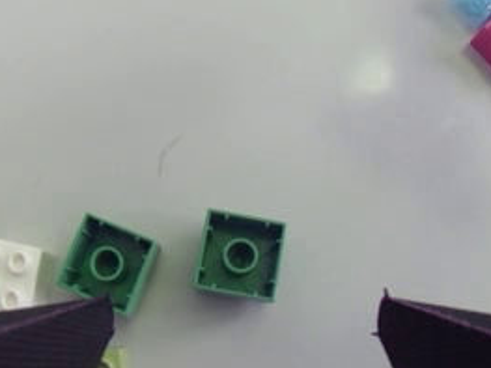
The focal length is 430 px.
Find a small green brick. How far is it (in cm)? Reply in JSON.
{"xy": [243, 240], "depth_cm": 16.2}
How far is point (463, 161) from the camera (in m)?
0.204
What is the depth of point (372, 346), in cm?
17.4
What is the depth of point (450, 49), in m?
0.226
